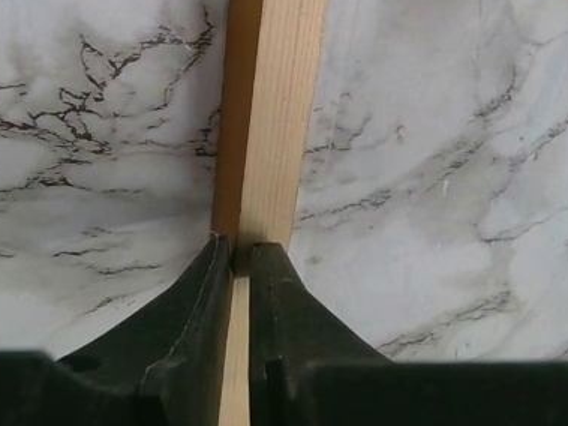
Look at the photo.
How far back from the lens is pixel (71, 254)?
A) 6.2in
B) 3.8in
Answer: A
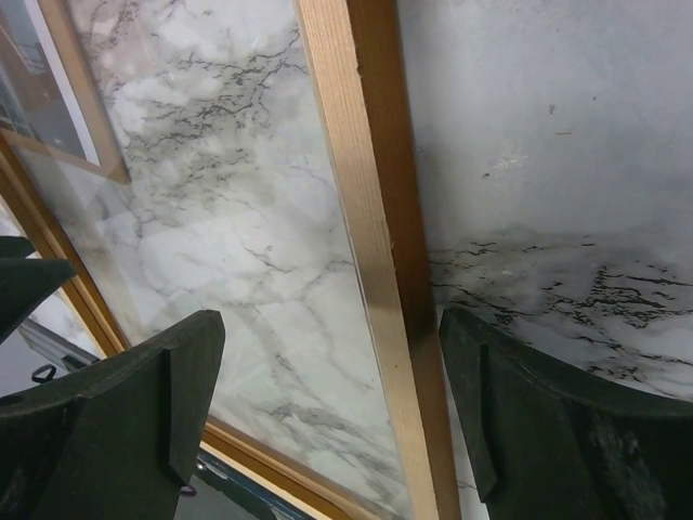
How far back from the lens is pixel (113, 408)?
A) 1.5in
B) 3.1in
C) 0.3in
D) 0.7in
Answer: B
